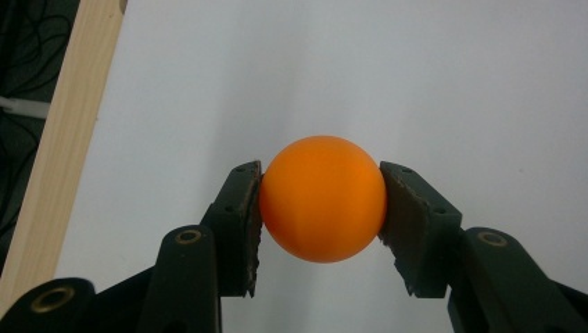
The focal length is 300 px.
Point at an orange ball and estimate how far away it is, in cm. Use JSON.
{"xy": [323, 186], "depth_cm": 7.9}
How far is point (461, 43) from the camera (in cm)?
22.9
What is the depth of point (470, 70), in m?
0.224
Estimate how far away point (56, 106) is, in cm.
35.9
